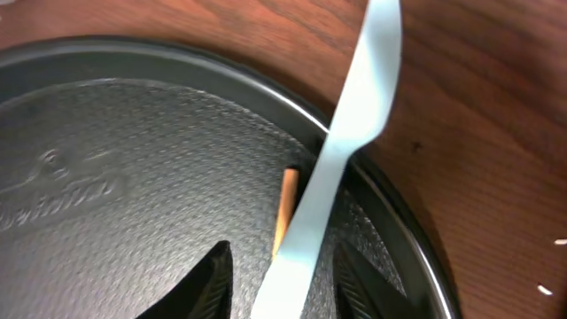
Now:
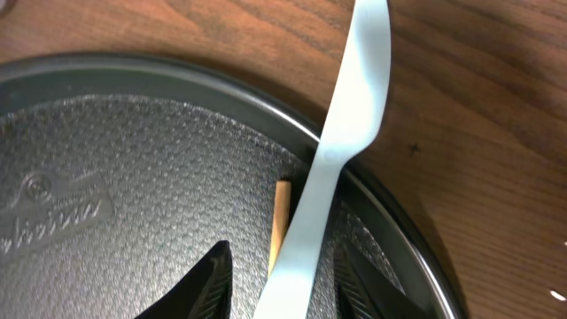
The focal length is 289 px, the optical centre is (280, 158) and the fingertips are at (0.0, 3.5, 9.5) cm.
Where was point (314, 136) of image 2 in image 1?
[324, 127]
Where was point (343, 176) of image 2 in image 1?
[349, 167]
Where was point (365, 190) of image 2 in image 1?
[369, 182]
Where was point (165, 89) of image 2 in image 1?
[181, 76]
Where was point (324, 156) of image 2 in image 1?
[332, 146]
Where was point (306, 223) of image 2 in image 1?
[311, 211]
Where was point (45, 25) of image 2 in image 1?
[67, 9]
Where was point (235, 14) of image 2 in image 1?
[252, 7]
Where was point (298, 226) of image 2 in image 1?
[305, 211]
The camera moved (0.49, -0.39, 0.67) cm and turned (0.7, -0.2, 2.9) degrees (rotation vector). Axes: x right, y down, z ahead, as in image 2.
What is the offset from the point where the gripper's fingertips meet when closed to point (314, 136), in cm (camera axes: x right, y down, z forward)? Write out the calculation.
In image 1: (324, 127)
Lens distortion: small
Without the rotation = (324, 127) rotated by (-0.7, 0.2, -2.9) degrees = (323, 128)
Disparity in x = 323 - 314 = 9 px, too small to triangulate
Depth by eye ≈ 13.5 cm
Right of the camera = (x - centre x) · depth / focal length = (314 - 280) · 13.5 / 289 = 1.6 cm
Down from the camera = (y - centre y) · depth / focal length = (136 - 158) · 13.5 / 289 = -1.0 cm
From the fingertips = (right, down, depth) - fingertips = (1.6, -1.0, 13.5) - (0.0, 3.5, 9.5) = (1.6, -4.5, 4.0) cm
Would closing now pinch that exact spot? no
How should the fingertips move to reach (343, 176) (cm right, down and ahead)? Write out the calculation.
In image 1: (349, 167)
Lens distortion: small
Without the rotation = (349, 167) rotated by (-0.7, 0.2, -2.9) degrees = (351, 167)
Disparity in y = 167 - 176 = -9 px, too small to triangulate
Depth by eye ≈ 13.4 cm
Right of the camera = (x - centre x) · depth / focal length = (343 - 280) · 13.4 / 289 = 2.9 cm
Down from the camera = (y - centre y) · depth / focal length = (176 - 158) · 13.4 / 289 = 0.8 cm
From the fingertips = (right, down, depth) - fingertips = (2.9, 0.8, 13.4) - (0.0, 3.5, 9.5) = (2.9, -2.7, 3.9) cm
Would closing now pinch that exact spot? no
